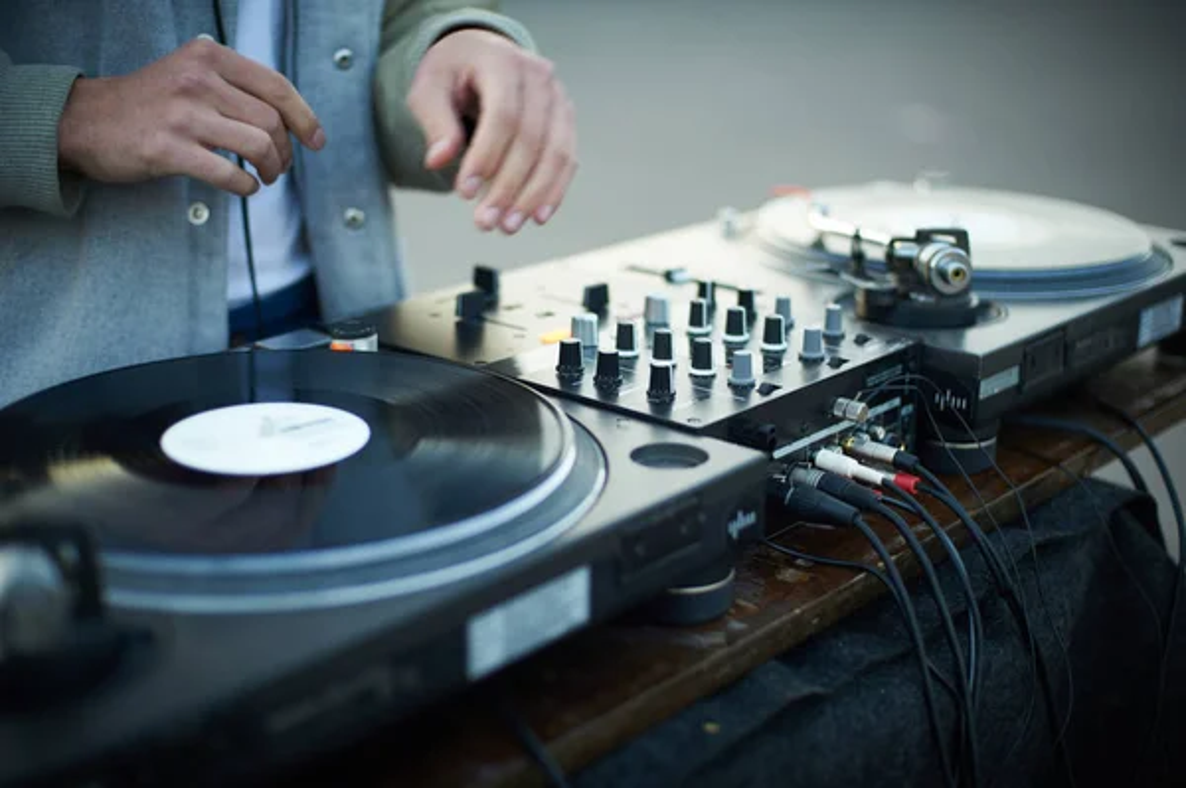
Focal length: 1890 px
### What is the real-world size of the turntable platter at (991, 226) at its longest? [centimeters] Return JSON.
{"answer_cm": 30.9}

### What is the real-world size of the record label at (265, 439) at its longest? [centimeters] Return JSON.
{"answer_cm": 10.4}

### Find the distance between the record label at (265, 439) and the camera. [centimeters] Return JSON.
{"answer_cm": 94.2}

